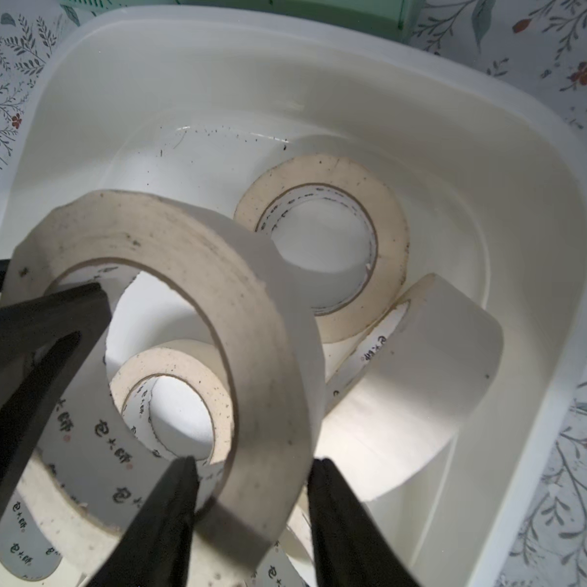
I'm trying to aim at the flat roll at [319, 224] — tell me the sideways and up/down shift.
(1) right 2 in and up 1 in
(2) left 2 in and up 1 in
1
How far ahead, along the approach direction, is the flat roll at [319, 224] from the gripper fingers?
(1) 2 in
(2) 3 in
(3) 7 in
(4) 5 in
3
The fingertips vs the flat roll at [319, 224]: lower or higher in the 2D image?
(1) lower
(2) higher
1
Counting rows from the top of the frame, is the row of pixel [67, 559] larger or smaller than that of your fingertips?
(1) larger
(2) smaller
1
